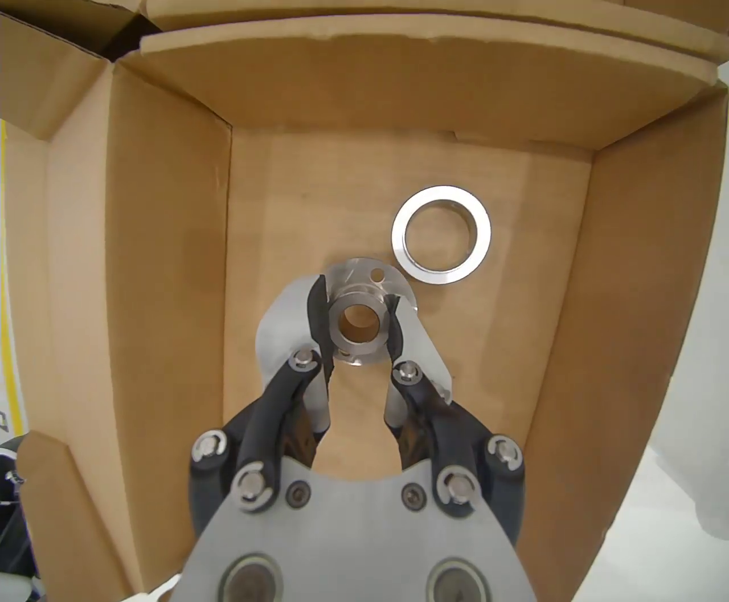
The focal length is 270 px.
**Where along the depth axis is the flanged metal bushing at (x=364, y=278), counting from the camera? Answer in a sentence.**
Seen from the camera, the flanged metal bushing at (x=364, y=278) lies at a depth of 128 mm.

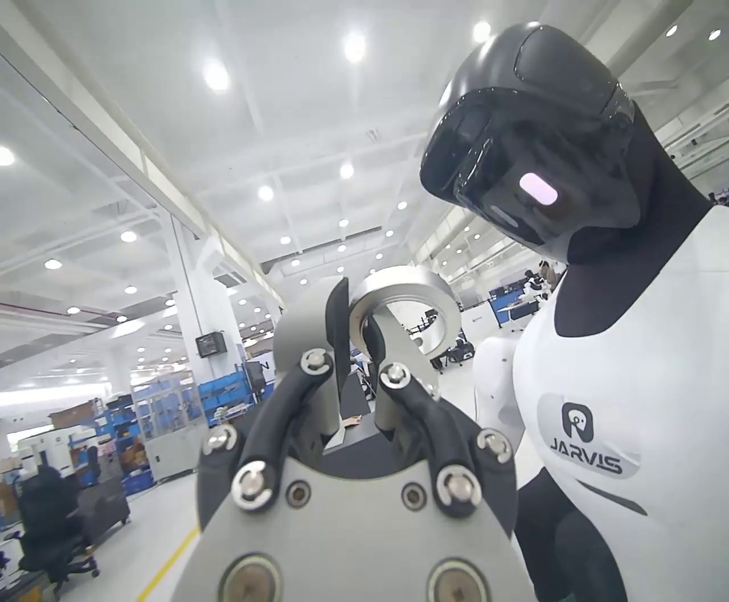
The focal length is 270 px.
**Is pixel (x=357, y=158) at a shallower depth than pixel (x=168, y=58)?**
No

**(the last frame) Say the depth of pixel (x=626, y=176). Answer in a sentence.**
The z-distance from the camera to pixel (x=626, y=176) is 213 mm.

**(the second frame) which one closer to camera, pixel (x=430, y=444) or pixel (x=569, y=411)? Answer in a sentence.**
Of pixel (x=569, y=411) and pixel (x=430, y=444), the one nearer the lens is pixel (x=430, y=444).

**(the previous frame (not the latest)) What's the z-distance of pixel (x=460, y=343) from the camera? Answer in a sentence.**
The distance from the camera to pixel (x=460, y=343) is 155 mm.

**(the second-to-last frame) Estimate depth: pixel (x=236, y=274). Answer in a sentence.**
The depth at pixel (x=236, y=274) is 174 mm.

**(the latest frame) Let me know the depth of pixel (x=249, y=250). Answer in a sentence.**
Pixel (x=249, y=250) sits 7125 mm from the camera.

